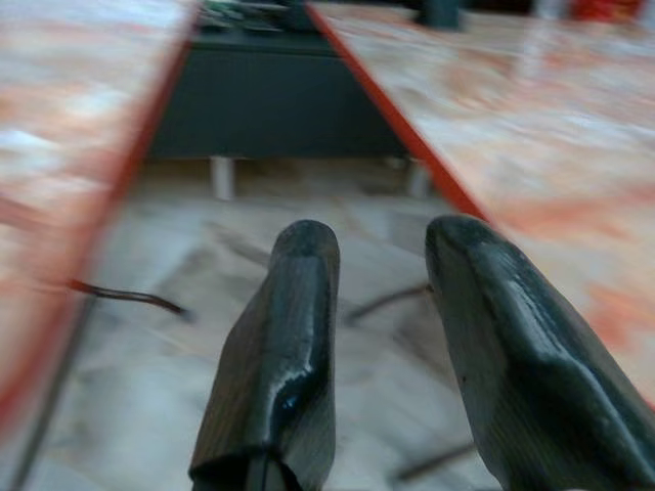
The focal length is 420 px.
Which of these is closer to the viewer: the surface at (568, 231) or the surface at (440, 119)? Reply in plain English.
Out of the surface at (568, 231) and the surface at (440, 119), closest to the camera is the surface at (568, 231).
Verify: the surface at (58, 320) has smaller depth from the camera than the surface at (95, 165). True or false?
true
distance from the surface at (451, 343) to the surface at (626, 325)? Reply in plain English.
The real-world distance between the surface at (451, 343) and the surface at (626, 325) is approximately 0.120 m.
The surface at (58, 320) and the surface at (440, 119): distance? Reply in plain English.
distance from the surface at (58, 320) to the surface at (440, 119) is roughly 0.290 m
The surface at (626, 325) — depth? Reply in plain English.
The distance between the lens and the surface at (626, 325) is 0.163 m.
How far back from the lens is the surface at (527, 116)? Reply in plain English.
The surface at (527, 116) is at a depth of 0.351 m.
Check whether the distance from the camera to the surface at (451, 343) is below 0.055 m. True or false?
false
